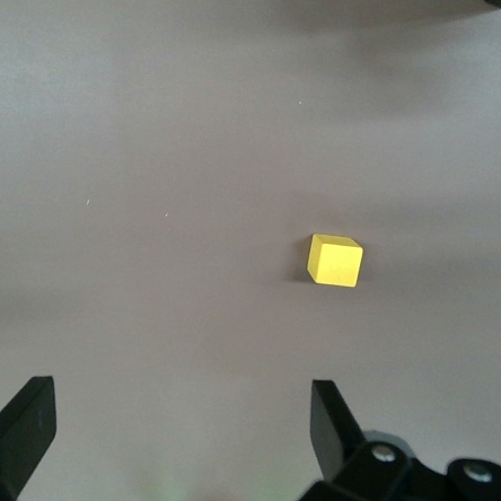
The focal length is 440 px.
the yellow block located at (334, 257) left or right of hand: Right
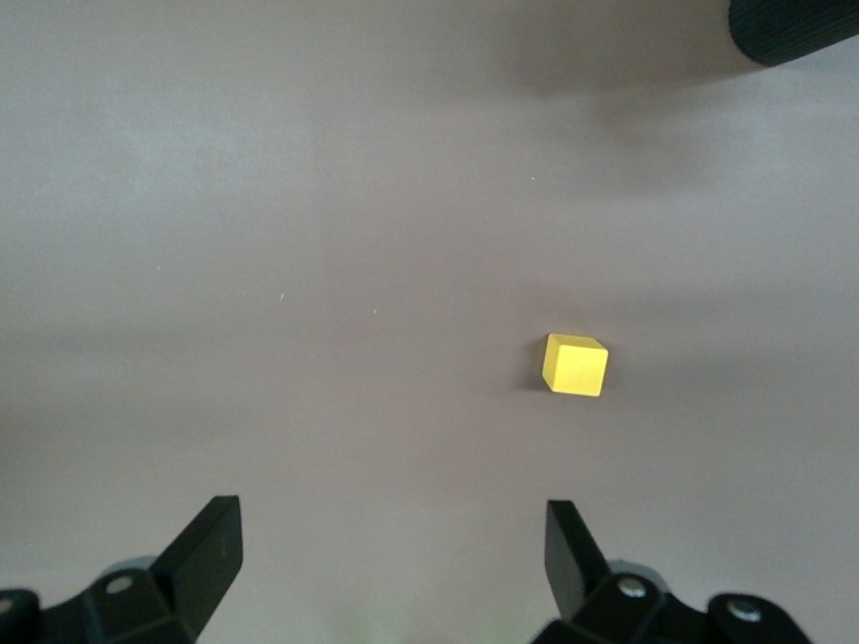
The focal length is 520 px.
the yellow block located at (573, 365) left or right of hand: Right
